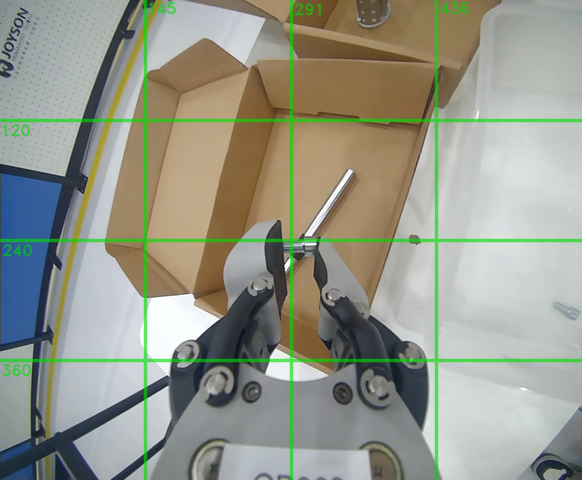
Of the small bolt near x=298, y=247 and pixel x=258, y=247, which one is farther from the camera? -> the small bolt near x=298, y=247
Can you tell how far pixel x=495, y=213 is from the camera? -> 21.9 cm
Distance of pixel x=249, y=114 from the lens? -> 28.8 cm
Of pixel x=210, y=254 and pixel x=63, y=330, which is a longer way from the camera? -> pixel x=63, y=330
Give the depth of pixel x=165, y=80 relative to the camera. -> 32.6 cm
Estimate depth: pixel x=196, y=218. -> 30.9 cm
